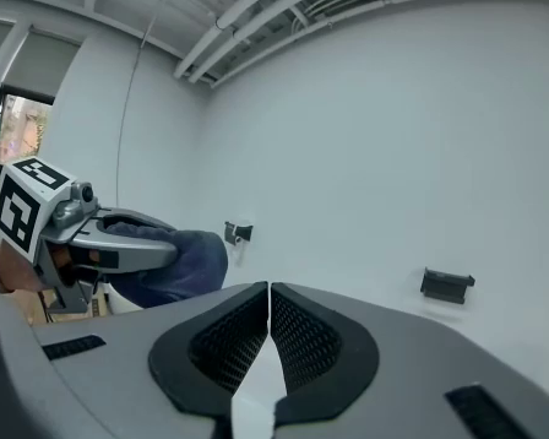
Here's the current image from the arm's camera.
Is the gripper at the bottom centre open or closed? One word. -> Closed
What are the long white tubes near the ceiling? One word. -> Pipes
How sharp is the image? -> Slightly soft and blurry
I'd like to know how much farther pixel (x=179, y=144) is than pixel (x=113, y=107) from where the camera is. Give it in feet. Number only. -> 1.8
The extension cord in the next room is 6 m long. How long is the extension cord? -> 6 m
